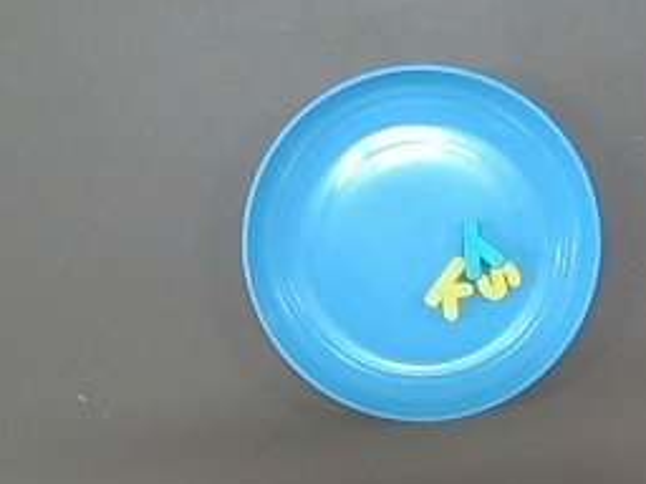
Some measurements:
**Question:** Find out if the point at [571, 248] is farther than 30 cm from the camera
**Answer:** yes

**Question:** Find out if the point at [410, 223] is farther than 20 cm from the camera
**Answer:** yes

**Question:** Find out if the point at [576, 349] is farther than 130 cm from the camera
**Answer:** no

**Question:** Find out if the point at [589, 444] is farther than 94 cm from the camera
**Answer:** no

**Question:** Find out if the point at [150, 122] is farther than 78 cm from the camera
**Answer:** no

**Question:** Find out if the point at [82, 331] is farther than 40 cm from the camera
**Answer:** yes

